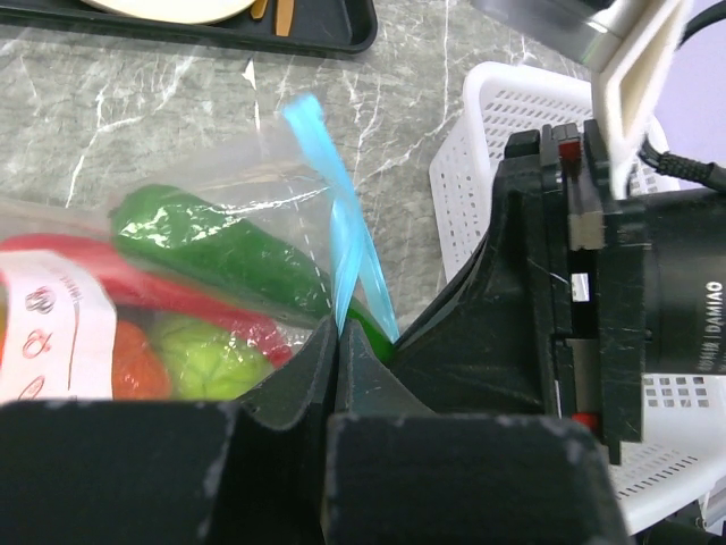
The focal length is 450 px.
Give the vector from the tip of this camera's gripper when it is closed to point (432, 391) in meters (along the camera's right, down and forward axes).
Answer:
(0.033, 0.027, 0.022)

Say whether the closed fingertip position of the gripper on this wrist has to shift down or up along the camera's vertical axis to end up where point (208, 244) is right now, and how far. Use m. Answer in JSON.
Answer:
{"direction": "up", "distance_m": 0.031}

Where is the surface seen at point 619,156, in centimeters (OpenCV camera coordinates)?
(6.4, -2.9, 10.8)

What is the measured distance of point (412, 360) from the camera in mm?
169

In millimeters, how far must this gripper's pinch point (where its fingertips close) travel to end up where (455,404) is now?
57

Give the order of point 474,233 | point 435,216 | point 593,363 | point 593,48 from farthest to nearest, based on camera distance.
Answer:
point 435,216 > point 474,233 > point 593,363 > point 593,48

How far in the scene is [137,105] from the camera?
1.012ft

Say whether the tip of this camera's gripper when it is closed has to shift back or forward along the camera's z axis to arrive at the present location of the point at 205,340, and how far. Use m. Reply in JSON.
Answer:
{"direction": "forward", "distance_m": 0.066}

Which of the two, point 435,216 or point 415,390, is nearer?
point 415,390

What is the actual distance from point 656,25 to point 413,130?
338 mm

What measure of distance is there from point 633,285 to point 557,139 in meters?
0.053

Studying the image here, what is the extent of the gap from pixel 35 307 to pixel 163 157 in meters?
0.158

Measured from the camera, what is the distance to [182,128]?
0.320 meters

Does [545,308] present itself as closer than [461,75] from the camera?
Yes

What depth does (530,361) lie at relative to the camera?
0.146 m

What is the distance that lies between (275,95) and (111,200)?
15.5 centimetres

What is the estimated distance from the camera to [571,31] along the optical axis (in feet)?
0.347

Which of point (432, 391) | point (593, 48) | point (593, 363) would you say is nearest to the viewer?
point (593, 48)

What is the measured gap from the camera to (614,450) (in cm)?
13.0

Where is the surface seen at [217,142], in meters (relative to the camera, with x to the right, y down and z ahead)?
(-0.108, -0.099, 0.331)

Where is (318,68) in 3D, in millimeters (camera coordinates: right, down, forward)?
(-38, -181, 386)

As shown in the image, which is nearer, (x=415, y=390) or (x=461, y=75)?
(x=415, y=390)

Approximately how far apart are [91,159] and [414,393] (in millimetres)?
258

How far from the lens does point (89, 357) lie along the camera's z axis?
0.626 ft

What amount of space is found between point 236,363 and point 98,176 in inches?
6.73

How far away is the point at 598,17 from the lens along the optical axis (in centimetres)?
10.2

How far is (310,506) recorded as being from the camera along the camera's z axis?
0.064 metres
